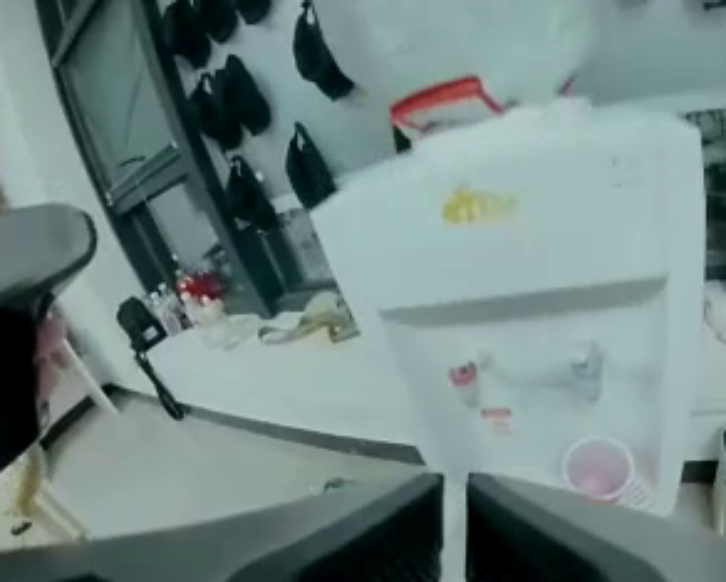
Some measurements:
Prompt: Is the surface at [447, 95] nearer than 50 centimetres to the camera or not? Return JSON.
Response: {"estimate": true}

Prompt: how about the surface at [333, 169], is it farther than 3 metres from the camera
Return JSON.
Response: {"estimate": false}

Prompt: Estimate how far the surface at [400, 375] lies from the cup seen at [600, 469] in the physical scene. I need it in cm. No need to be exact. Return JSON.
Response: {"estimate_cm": 26}

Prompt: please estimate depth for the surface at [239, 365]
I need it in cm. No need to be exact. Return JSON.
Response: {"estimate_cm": 130}

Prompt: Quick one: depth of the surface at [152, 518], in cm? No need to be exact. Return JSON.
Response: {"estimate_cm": 142}

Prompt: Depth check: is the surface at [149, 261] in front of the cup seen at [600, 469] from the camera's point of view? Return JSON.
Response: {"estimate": false}

